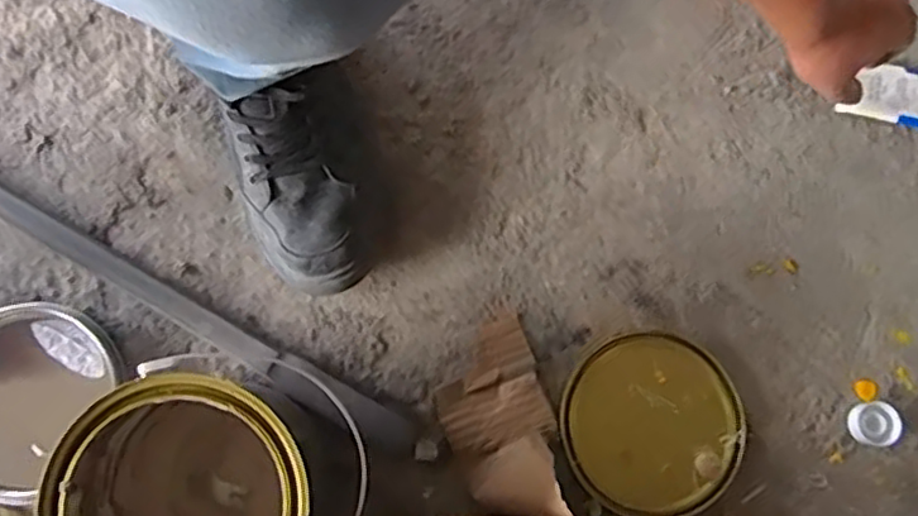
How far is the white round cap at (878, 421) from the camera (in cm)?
61.7
